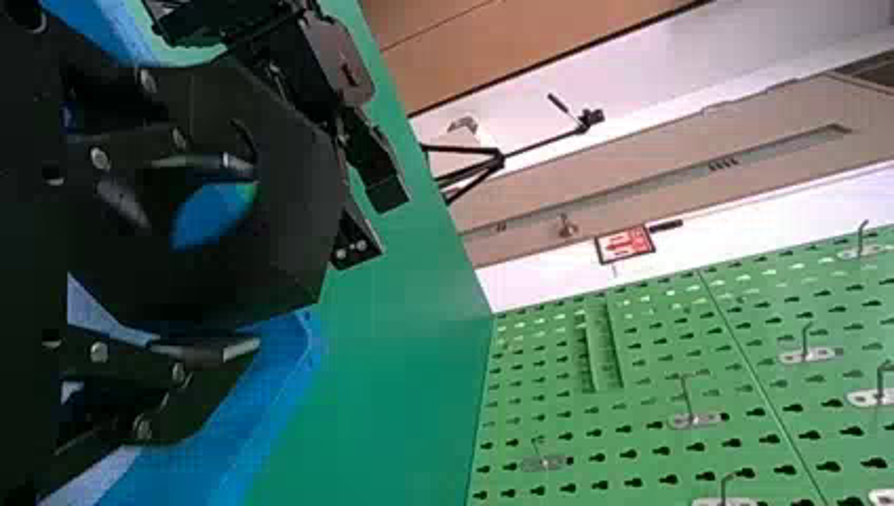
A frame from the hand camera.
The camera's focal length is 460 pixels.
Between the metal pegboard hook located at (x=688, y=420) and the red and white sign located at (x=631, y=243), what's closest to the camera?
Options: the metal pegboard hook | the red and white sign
the metal pegboard hook

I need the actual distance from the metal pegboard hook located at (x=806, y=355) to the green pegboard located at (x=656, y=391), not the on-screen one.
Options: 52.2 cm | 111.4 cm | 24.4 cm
24.4 cm

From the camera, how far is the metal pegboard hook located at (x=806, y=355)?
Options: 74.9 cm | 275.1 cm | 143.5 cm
74.9 cm

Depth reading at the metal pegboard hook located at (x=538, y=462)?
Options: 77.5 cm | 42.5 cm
77.5 cm

